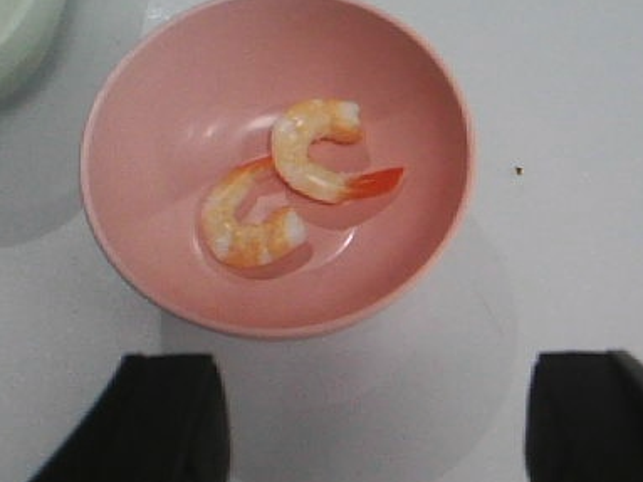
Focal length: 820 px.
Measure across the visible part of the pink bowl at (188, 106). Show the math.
Physical size ≈ 13.3 cm
Edge pixels: (81, 164), (470, 164)
Size in pixels = 470 - 81 = 389 px
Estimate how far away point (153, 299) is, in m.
0.262
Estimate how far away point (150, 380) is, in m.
0.103
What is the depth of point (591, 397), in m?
0.101
